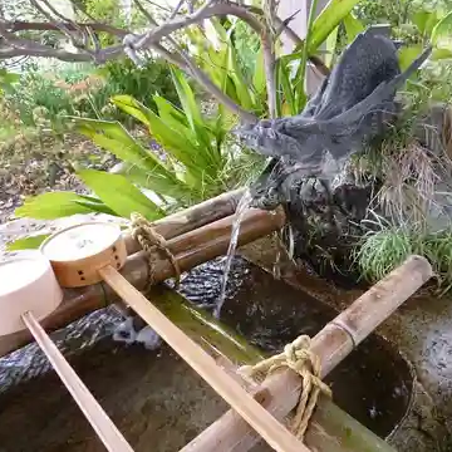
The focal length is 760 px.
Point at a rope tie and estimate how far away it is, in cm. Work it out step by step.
Pixel: (306, 373)
Opposite edges: (284, 347), (303, 440)
Apparent size = √((303 - 284)² + (440 - 347)²) = 95 px
Real size ≈ 12.1 cm
Distance = focal length × real size / apparent size = 760 × 12.1 / 95 = 96.8 cm
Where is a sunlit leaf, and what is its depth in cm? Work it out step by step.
Pixel: (119, 193)
Opposite edges: (77, 171), (162, 216)
Apparent size = √((162 - 77)² + (216 - 171)²) = 96 px
Real size ≈ 19.1 cm
Distance = focal length × real size / apparent size = 760 × 19.1 / 96 = 151.2 cm
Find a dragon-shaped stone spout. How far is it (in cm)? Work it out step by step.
Pixel: (329, 119)
Opposite edges: (254, 192), (430, 49)
Apparent size = √((430 - 254)² + (192 - 49)²) = 227 px
Real size ≈ 35.9 cm
Distance = focal length × real size / apparent size = 760 × 35.9 / 227 = 120.2 cm
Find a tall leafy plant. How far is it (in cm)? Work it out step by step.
Pixel: (145, 166)
Opposite edges: (16, 214), (222, 128)
Apparent size = √((222 - 16)² + (214 - 128)²) = 223 px
Real size ≈ 47.5 cm
Distance = focal length × real size / apparent size = 760 × 47.5 / 223 = 161.9 cm
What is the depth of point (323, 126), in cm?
118.0
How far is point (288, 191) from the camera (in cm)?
134.9
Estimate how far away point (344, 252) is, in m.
1.346
